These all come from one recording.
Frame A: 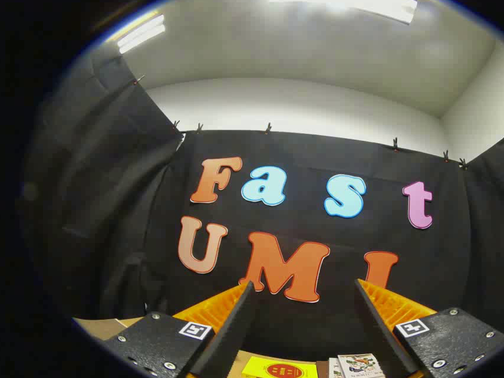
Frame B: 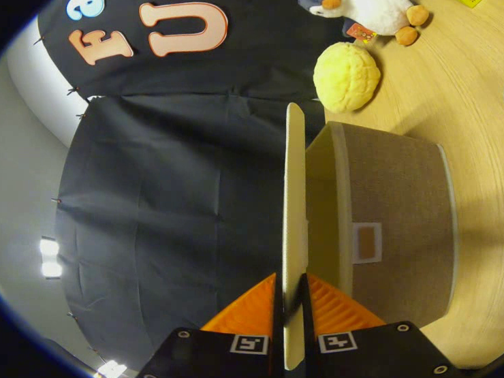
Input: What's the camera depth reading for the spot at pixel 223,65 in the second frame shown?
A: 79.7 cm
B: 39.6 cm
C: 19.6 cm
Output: A
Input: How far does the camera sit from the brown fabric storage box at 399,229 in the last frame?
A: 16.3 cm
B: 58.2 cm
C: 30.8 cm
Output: A
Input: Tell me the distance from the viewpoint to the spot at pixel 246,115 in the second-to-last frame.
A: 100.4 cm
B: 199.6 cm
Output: B
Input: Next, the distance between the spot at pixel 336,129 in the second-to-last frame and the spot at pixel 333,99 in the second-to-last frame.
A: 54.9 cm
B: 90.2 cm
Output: A
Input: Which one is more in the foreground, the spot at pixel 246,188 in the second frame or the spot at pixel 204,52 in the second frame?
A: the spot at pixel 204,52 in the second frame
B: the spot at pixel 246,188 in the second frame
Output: A
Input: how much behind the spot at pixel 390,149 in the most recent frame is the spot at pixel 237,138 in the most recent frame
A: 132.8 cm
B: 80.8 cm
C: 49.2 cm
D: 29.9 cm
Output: B
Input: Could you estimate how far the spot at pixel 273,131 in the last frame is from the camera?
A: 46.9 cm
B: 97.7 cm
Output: B
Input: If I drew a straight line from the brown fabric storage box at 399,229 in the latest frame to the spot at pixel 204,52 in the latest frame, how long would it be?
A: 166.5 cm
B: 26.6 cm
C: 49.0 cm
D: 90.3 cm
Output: D
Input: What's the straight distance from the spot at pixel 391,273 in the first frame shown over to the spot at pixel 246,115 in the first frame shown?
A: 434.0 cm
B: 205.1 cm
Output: B
